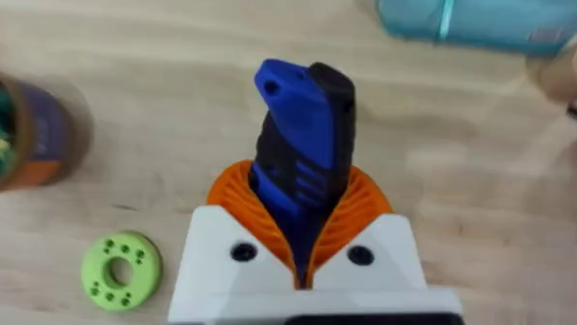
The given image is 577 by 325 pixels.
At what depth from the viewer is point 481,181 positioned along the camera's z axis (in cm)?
42.0

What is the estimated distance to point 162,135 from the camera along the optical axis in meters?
0.459

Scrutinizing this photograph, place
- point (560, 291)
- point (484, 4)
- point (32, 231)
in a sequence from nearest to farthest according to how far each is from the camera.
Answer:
point (484, 4)
point (560, 291)
point (32, 231)

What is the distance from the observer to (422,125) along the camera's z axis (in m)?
0.429

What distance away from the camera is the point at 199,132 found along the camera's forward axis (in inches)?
17.90

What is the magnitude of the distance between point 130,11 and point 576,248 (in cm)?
61.9

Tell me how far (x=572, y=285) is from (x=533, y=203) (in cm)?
10.0

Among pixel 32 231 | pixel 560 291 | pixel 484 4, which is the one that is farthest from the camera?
pixel 32 231

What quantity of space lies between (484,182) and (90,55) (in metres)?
0.524

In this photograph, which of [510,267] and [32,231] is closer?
[510,267]

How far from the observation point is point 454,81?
427 millimetres

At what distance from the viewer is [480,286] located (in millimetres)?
415

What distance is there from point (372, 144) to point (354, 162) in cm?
3.2

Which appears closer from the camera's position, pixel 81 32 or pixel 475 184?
pixel 475 184

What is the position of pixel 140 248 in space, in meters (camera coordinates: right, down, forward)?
(-0.180, 0.104, 0.434)

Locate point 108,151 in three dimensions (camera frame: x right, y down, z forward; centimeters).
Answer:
(-23.5, -1.5, 46.4)

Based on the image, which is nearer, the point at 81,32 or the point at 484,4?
the point at 484,4

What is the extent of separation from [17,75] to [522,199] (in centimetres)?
66.2

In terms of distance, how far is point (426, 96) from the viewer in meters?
0.430

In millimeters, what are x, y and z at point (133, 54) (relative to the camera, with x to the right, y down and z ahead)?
(-203, -143, 466)

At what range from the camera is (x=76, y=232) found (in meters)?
0.463

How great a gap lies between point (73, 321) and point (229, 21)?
43.1cm

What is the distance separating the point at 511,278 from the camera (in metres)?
0.412
